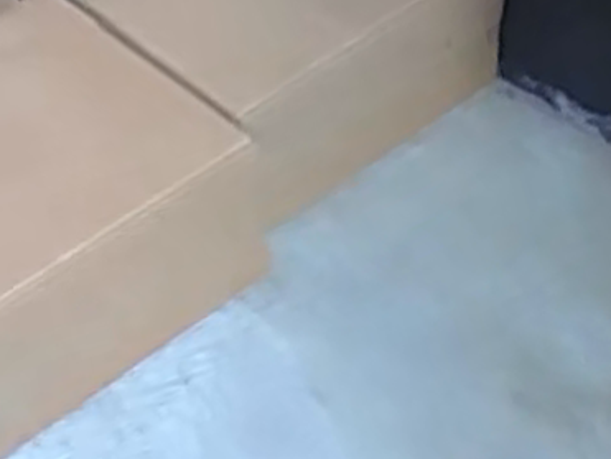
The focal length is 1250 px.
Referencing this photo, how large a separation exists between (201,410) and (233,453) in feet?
0.12

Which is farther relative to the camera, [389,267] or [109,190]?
[389,267]

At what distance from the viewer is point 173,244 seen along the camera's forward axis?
2.544 ft

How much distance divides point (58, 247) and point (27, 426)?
0.422 feet

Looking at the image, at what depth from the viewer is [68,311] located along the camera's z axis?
0.74 metres

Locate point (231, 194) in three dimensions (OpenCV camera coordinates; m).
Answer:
(-0.047, -0.022, 0.798)

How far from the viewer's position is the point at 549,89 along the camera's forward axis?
939 mm

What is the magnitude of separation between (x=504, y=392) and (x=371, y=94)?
0.20 metres

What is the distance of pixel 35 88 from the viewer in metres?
0.83

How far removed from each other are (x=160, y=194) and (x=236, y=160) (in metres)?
0.06

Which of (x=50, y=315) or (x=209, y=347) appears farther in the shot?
(x=209, y=347)

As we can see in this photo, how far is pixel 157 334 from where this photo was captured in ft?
2.65

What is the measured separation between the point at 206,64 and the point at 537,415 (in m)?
0.31

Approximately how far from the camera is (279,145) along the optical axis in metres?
0.78

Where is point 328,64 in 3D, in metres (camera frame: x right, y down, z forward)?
(0.015, -0.107, 0.810)

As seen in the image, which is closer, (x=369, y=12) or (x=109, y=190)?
(x=109, y=190)

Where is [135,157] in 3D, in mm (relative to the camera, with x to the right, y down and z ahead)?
(-103, -44, 759)

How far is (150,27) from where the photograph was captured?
2.796ft

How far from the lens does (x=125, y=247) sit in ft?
2.45

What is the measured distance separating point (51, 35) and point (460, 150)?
12.08 inches

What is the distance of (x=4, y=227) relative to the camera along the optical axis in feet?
2.40
